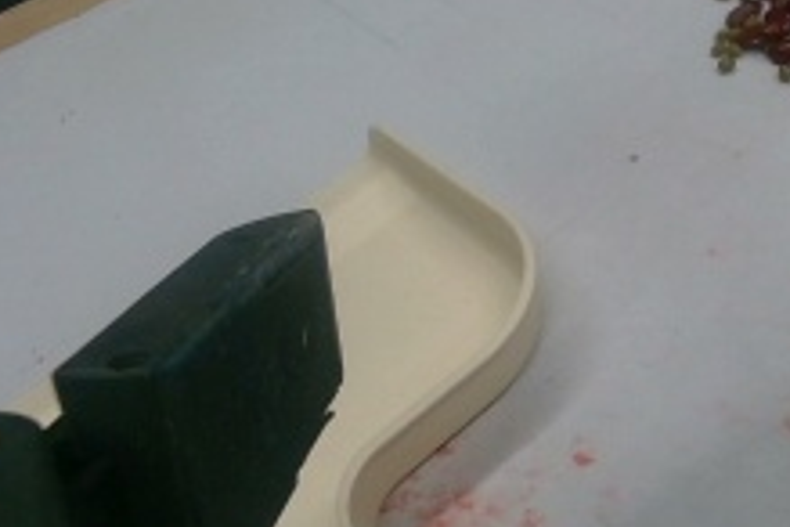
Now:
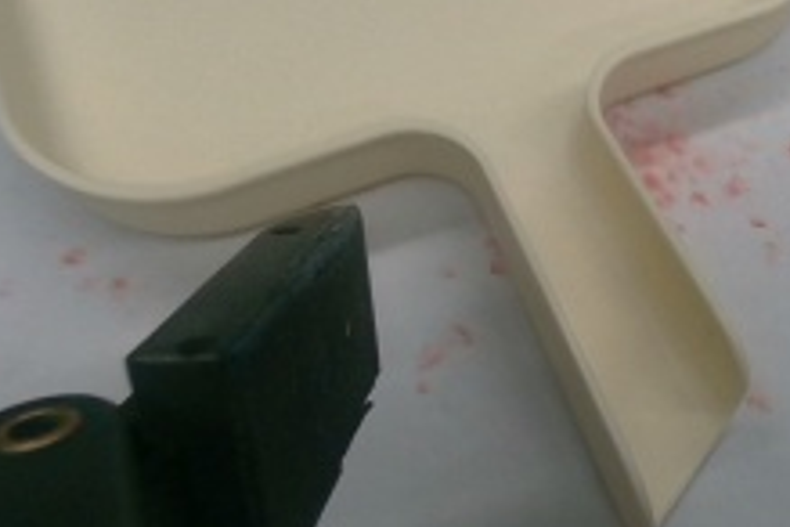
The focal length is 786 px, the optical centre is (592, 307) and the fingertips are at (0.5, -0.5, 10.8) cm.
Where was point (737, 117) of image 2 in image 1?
[517, 447]
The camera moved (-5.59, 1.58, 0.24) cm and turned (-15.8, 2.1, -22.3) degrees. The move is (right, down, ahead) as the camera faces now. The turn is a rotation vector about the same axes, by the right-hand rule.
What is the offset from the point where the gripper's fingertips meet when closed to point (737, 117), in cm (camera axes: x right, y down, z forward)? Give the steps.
Match in image 1: (517, 447)
Lens distortion: small
With the camera's turn undone = (517, 447) rotated by (15.8, -2.1, 22.3) degrees = (483, 190)
Shift in x = 483 - 737 = -254 px
Pixels from centre = 483 - 592 = -109 px
Depth = (focal length * move right - pixels from centre * move ahead) / shift = (786 * (-5.59) - (-109) * 0.24) / (-254) = (-4393.74 - (-26.16)) / (-254) = -4367.58 / (-254) = 17.2 cm
Right of the camera = (x - centre x) * depth / focal length = (737 - 592) * 17.2 / 786 = 3.2 cm
Down from the camera = (y - centre y) * depth / focal length = (117 - 307) * 17.2 / 786 = -4.2 cm
Offset = (right, down, depth) - fingertips = (3.2, -4.2, 17.2) - (0.5, -0.5, 10.8) = (2.7, -3.7, 6.4) cm
Is that point where the fingertips would close? no
